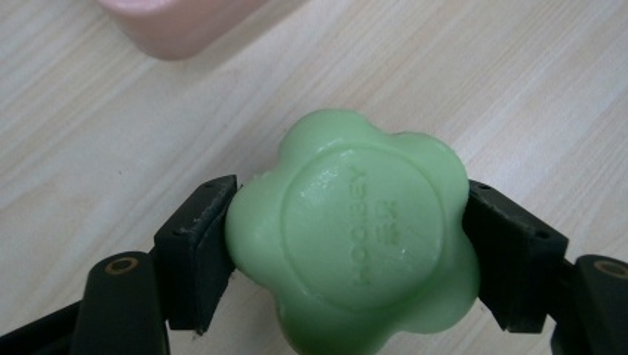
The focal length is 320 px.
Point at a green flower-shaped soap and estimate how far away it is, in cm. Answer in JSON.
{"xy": [347, 240], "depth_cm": 7.2}
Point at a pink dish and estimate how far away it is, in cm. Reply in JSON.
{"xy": [171, 27], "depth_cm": 11.6}
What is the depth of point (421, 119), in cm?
14.4
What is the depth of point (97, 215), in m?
0.132
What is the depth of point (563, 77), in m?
0.150
